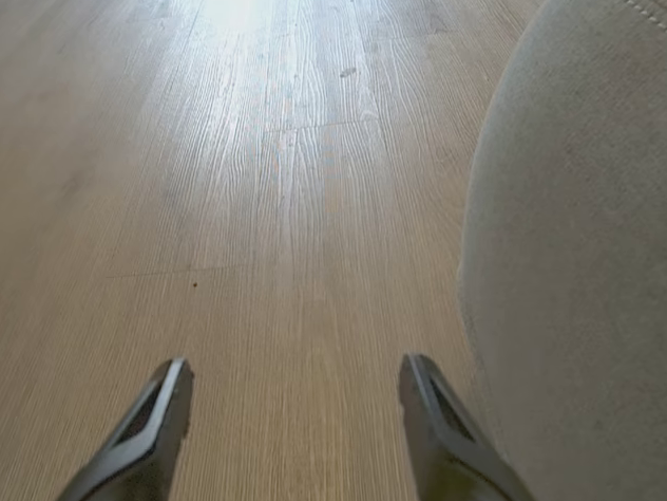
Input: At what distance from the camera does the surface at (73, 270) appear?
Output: Approx. 616 millimeters.
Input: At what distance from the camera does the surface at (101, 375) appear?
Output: Approx. 496 millimeters.
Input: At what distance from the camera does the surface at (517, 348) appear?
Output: Approx. 269 millimeters.
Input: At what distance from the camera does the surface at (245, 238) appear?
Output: Approx. 631 millimeters.
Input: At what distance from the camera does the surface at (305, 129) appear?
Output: Approx. 807 millimeters.
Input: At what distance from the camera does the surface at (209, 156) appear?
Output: Approx. 778 millimeters.
